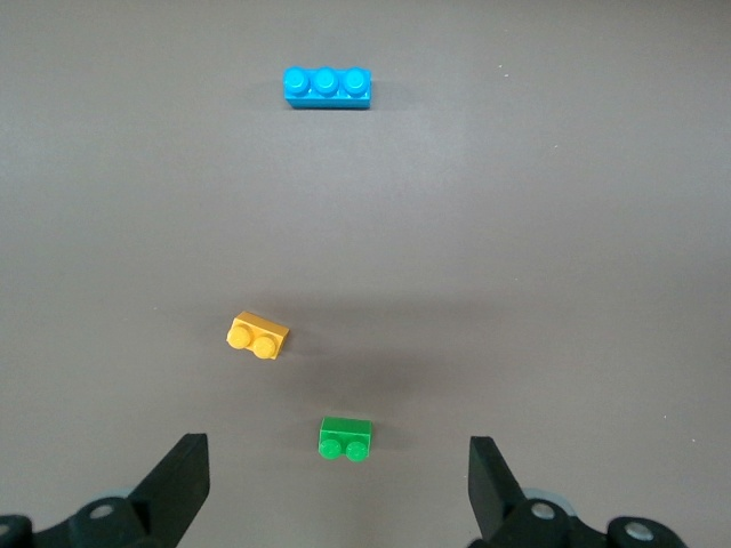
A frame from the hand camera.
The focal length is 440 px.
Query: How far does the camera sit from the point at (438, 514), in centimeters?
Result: Approximately 60.1 cm
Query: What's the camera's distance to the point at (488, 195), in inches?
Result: Approximately 21.0 in
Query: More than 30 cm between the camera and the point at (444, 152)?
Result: Yes
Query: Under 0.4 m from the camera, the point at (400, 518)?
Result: No
